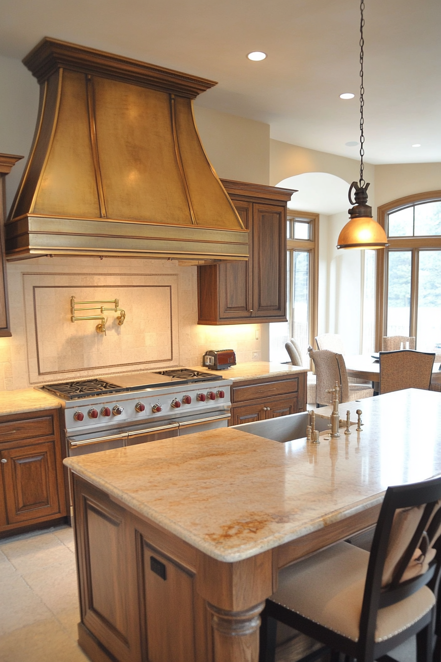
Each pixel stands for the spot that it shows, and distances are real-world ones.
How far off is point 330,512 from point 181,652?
70 cm

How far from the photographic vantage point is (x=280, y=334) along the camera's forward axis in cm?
802

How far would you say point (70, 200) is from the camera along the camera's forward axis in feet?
10.7

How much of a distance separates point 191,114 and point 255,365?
235 centimetres

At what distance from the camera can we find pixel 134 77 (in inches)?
147

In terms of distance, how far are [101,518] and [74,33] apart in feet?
9.89

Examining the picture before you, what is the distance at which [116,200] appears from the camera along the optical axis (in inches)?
136

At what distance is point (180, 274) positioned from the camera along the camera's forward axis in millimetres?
4762

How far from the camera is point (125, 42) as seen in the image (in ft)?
11.4

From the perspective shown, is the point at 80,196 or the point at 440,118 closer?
the point at 80,196

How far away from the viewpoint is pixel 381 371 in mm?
5215

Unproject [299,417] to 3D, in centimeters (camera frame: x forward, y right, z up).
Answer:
(296, 46, -50)

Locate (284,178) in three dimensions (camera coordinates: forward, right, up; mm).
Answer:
(6043, 758, 1817)

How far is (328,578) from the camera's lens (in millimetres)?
1732

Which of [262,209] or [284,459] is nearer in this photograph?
[284,459]

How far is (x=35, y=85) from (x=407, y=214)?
5.65 metres

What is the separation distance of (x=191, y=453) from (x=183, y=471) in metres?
0.25

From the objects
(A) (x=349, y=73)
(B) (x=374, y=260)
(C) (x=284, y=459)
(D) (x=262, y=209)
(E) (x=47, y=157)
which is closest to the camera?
(C) (x=284, y=459)

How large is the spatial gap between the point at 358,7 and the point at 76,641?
375cm

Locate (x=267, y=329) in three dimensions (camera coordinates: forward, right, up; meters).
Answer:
(5.50, 0.51, 0.02)

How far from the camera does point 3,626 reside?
8.33 ft

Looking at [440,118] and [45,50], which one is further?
[440,118]

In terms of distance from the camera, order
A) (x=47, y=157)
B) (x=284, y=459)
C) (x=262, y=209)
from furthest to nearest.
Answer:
(x=262, y=209), (x=47, y=157), (x=284, y=459)
